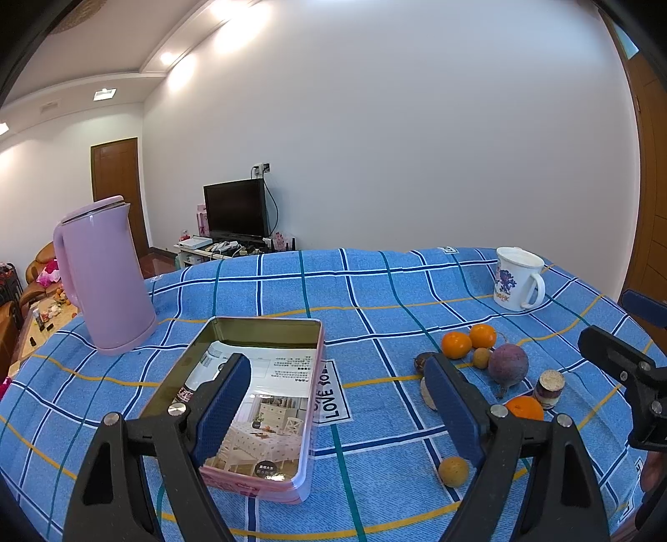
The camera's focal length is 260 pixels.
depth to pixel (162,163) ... 258 centimetres.
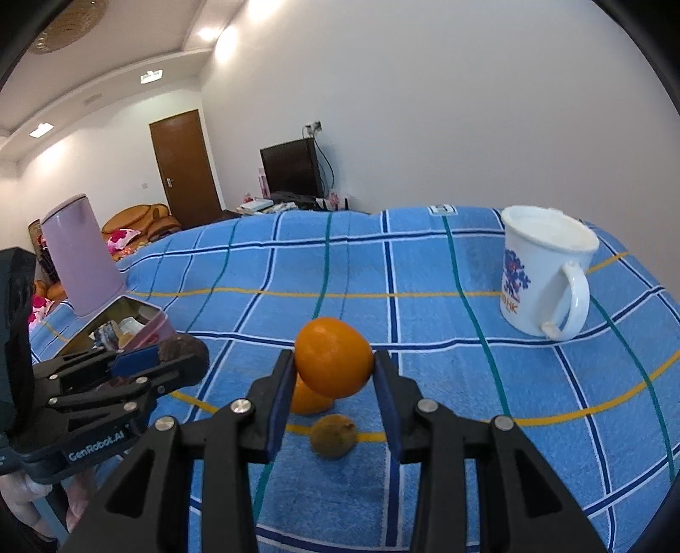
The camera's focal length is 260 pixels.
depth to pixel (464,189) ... 106 centimetres.
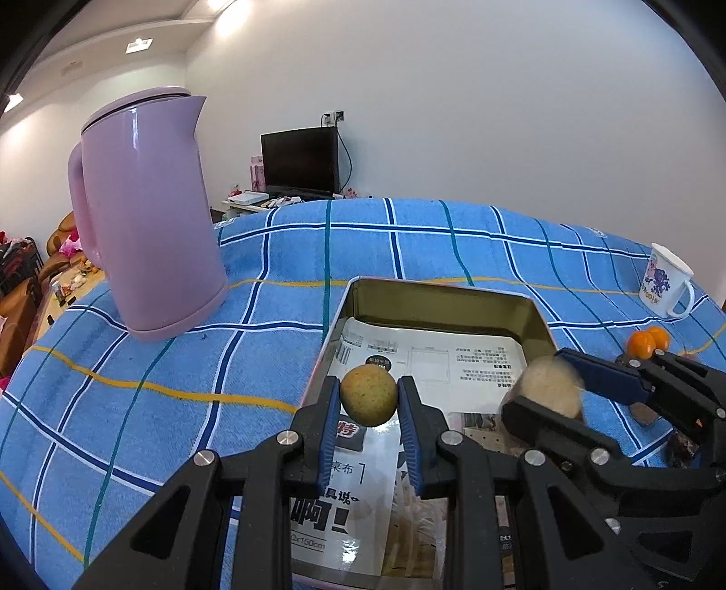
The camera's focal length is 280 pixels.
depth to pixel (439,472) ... 7 centimetres.
